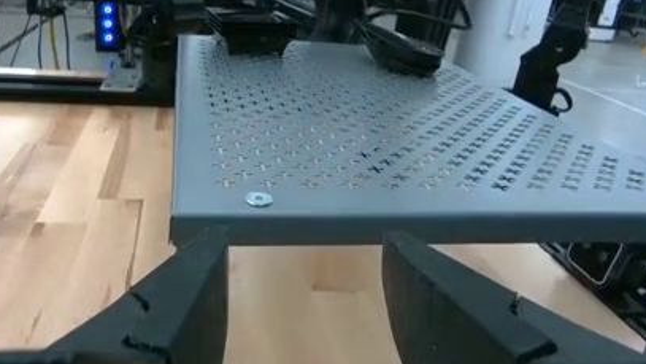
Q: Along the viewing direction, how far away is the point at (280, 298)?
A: The point at (280, 298) sits about 16.3 in away.
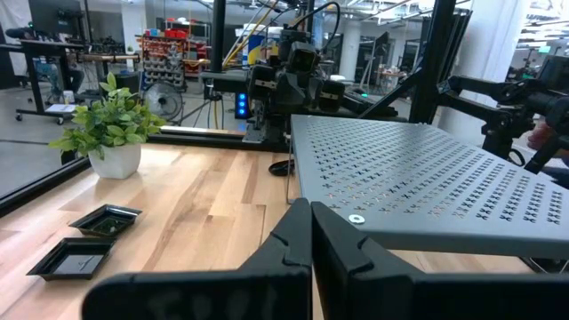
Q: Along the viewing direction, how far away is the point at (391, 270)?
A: The point at (391, 270) sits about 2.3 in away.
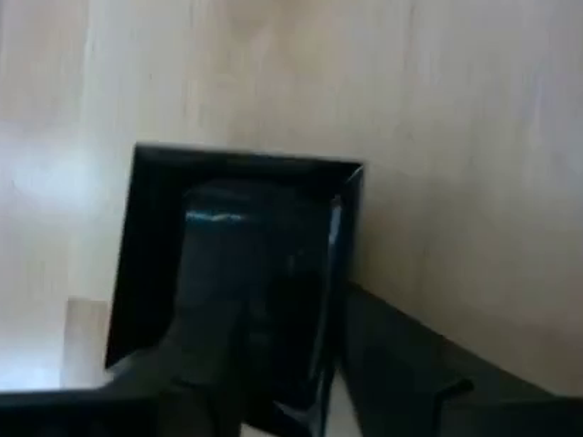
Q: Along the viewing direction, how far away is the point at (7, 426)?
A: The point at (7, 426) sits about 1.3 in away.
